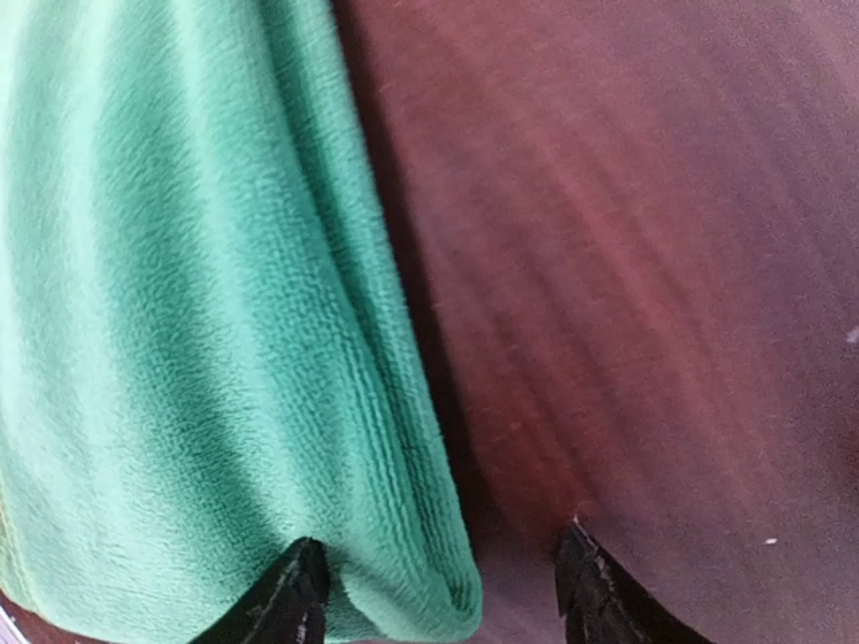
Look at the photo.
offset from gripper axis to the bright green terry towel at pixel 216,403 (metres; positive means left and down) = (0.047, -0.036)
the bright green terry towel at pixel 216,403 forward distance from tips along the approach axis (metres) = 0.009
